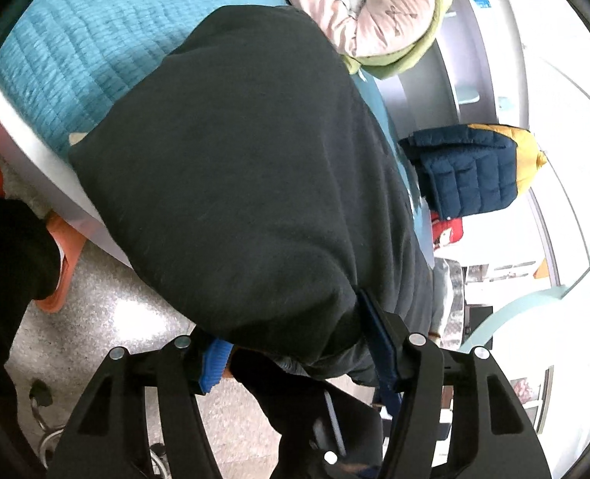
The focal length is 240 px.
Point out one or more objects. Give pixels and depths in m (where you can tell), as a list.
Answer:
- bed (60,64)
- black garment (237,171): 0.088 m

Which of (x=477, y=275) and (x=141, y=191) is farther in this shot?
(x=477, y=275)

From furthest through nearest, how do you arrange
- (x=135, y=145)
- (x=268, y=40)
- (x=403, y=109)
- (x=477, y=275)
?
(x=477, y=275), (x=403, y=109), (x=268, y=40), (x=135, y=145)

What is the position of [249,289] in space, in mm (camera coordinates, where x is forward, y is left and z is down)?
(84, 17, 18)

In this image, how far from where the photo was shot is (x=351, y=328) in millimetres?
99

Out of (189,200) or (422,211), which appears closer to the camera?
(189,200)

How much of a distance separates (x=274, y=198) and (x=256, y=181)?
0.034ft

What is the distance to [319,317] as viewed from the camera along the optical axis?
0.091 meters

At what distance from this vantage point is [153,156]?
70 millimetres

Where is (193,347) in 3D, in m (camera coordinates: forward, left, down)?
(0.075, 0.038, 0.040)

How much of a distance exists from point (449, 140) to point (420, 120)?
12.24 inches

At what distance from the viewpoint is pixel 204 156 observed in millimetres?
80

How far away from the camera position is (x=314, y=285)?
0.304ft

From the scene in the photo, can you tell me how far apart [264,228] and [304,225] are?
0.062 ft

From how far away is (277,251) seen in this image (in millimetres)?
91

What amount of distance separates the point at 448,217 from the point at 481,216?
27.67 inches

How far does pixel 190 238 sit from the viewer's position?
7.5cm

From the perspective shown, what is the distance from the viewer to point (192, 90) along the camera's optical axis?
79 mm
